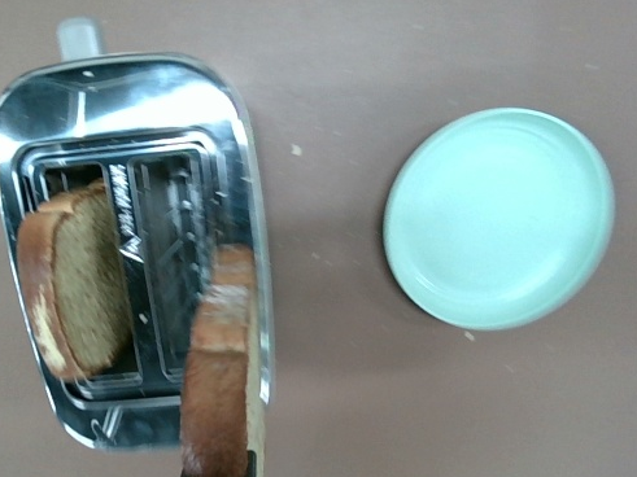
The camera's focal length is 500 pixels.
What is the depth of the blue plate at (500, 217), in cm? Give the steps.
Physical size ≈ 20.5 cm
Opposite edges: (384, 219), (612, 219)
Size in the image = 612 − 384 = 228 px
Depth = focal length × physical size ÷ size in the image = 500 × 20.5 ÷ 228 = 45.0 cm
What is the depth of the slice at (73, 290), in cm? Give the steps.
Physical size ≈ 10.5 cm
Opposite edges: (57, 195), (88, 376)
Size in the image = √((88 − 57)² + (376 − 195)²) = 184 px
Depth = focal length × physical size ÷ size in the image = 500 × 10.5 ÷ 184 = 28.5 cm
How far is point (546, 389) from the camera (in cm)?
52.1
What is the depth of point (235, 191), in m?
0.290
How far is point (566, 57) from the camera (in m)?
0.431
